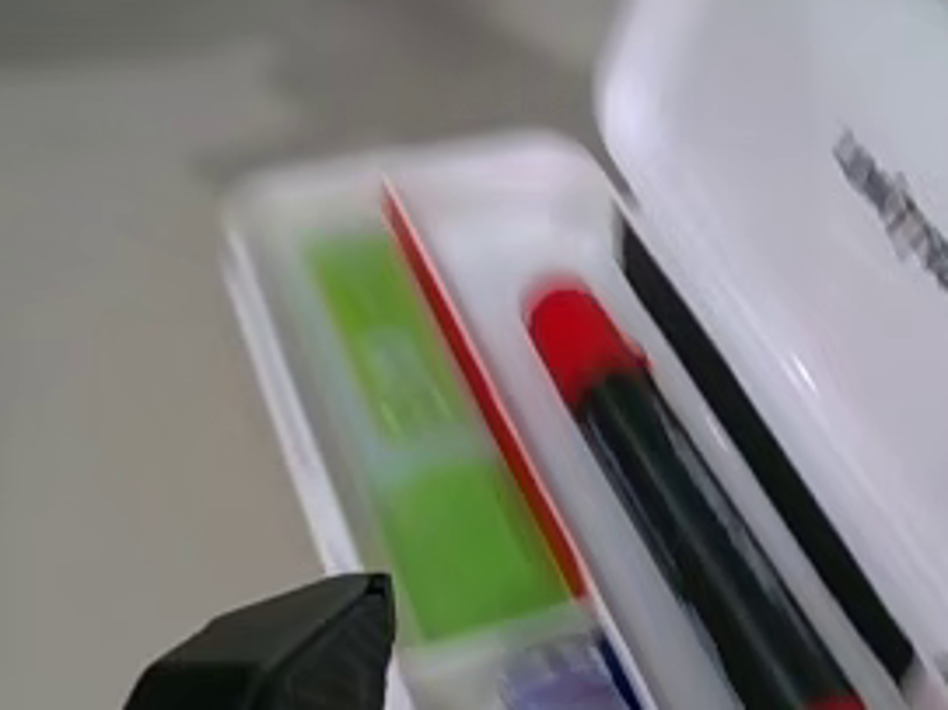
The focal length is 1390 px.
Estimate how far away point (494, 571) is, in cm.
25.7
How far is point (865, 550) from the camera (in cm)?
26.6
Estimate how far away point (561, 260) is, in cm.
32.2
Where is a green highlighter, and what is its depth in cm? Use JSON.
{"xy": [470, 561], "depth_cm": 25.9}
